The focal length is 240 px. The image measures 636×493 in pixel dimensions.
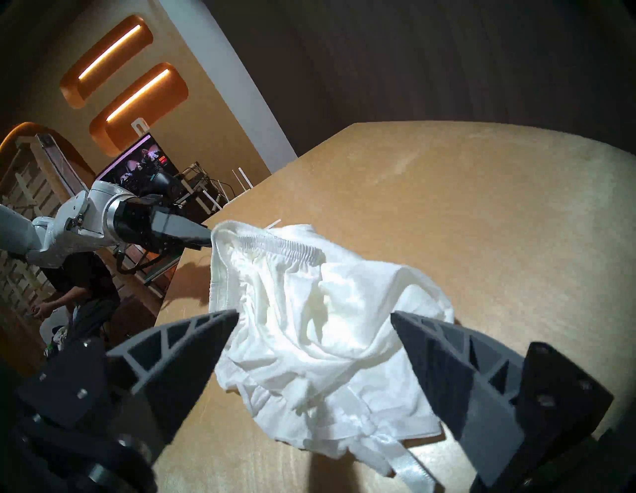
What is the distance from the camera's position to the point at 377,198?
1.016 ft

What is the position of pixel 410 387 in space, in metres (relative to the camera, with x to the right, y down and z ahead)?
(0.052, 0.078, 0.123)

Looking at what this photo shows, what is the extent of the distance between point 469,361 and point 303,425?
4.31 inches

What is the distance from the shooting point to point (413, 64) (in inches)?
39.01

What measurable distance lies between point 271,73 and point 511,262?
7.623ft

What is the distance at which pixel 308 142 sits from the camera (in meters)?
2.199

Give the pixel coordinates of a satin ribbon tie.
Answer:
(412, 473)

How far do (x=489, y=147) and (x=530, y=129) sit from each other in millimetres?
65

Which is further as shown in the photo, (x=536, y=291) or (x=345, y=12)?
(x=345, y=12)

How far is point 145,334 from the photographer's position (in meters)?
0.075

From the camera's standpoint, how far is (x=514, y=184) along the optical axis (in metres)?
0.204

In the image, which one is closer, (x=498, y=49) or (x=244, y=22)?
(x=498, y=49)

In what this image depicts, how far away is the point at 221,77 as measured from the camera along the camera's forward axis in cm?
127.9

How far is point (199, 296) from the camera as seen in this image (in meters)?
0.357

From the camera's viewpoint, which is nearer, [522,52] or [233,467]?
[233,467]

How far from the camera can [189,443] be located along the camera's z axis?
16.7 centimetres

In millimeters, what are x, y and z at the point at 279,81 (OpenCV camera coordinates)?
(-296, -1394, 1939)

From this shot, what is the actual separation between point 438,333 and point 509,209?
17.3 cm
